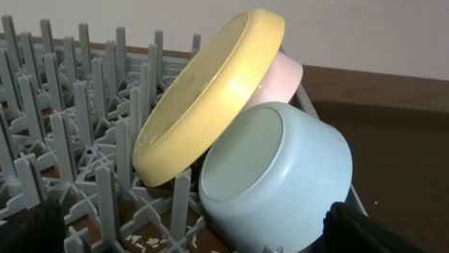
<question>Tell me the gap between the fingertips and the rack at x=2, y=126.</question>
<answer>~229 mm</answer>
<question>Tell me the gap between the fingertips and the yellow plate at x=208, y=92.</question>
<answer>~109 mm</answer>
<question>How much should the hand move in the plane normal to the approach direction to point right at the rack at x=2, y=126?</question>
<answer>left by 162 mm and down by 55 mm</answer>
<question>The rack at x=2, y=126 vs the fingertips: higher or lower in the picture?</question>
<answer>higher</answer>
